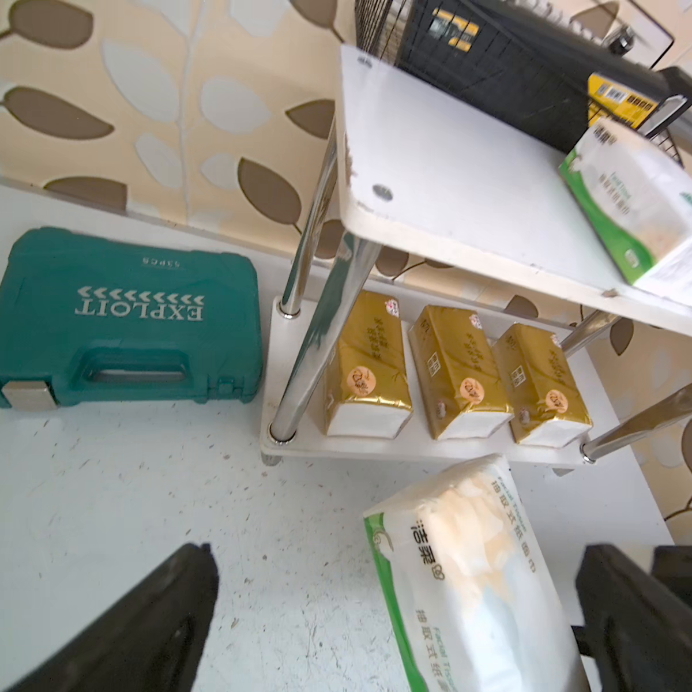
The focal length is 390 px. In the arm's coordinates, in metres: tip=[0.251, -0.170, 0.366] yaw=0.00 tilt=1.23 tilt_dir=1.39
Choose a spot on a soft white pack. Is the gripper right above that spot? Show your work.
Soft white pack: at (472, 599)
Spot straight below the gripper: (217, 664)
Error right in the picture ≈ 0.078 m
Error up in the picture ≈ 0.011 m
Picture right, in the arm's axes = (cos(yaw), sin(yaw)) = (cos(0.00), sin(0.00)) = (1.000, 0.000)
Picture up, in the arm's axes = (-sin(yaw), cos(yaw)) = (0.000, 1.000)
Move = error right · picture right + error up · picture up = 0.078 · (1.000, 0.000) + 0.011 · (0.000, 1.000) = (0.078, 0.011) m
Target = tip + move = (0.251, -0.170) + (0.078, 0.011) = (0.329, -0.159) m
Length of the move = √(0.078² + 0.011²) = 0.079 m
Lined up (within 0.02 m)? 0.079 ≥ 0.02, so no
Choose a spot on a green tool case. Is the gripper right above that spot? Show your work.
Green tool case: at (114, 320)
Spot straight below the gripper: (217, 664)
Error right in the picture ≈ -0.185 m
Error up in the picture ≈ 0.260 m
Picture right, in the arm's axes = (cos(yaw), sin(yaw)) = (cos(0.00), sin(0.00)) = (1.000, 0.000)
Picture up, in the arm's axes = (-sin(yaw), cos(yaw)) = (0.000, 1.000)
Move = error right · picture right + error up · picture up = -0.185 · (1.000, 0.000) + 0.260 · (0.000, 1.000) = (-0.185, 0.260) m
Target = tip + move = (0.251, -0.170) + (-0.185, 0.260) = (0.066, 0.090) m
Length of the move = √((-0.185)² + 0.260²) = 0.319 m
Lined up (within 0.02 m)? 0.319 ≥ 0.02, so no
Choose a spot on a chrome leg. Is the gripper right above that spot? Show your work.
Chrome leg: at (356, 255)
Spot straight below the gripper: (217, 664)
Error right in the picture ≈ -0.008 m (measured in the arm's xy plane; from this camera angle, the point appears right of the landing spot)
Error up in the picture ≈ 0.160 m
Picture right, in the arm's axes = (cos(yaw), sin(yaw)) = (cos(0.00), sin(0.00)) = (1.000, 0.000)
Picture up, in the arm's axes = (-sin(yaw), cos(yaw)) = (0.000, 1.000)
Move = error right · picture right + error up · picture up = -0.008 · (1.000, 0.000) + 0.160 · (0.000, 1.000) = (-0.008, 0.160) m
Target = tip + move = (0.251, -0.170) + (-0.008, 0.160) = (0.243, -0.010) m
Length of the move = √((-0.008)² + 0.160²) = 0.160 m
Lined up (within 0.02 m)? 0.160 ≥ 0.02, so no
